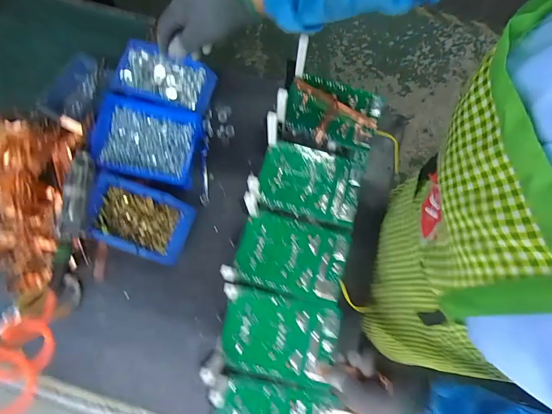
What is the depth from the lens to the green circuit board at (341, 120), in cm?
54.1
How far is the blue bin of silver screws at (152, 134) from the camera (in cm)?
62.8
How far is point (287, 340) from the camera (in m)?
0.457
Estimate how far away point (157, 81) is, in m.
0.610
